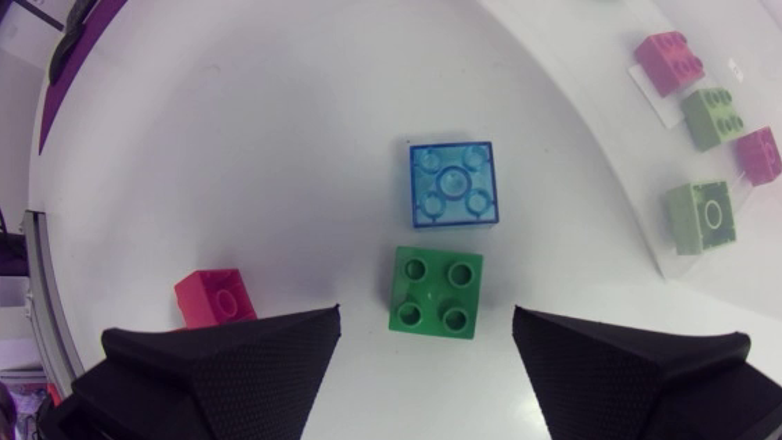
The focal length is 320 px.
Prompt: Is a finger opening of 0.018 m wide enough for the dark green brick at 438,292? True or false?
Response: False.

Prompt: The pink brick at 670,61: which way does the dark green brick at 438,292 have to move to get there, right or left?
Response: Right.

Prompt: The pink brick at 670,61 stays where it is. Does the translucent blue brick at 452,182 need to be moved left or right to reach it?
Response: Right.

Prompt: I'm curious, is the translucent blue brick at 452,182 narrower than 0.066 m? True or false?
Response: True.

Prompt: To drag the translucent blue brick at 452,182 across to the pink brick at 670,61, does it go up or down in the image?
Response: Up.

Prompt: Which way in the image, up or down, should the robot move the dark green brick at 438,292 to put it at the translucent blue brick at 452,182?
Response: Up.

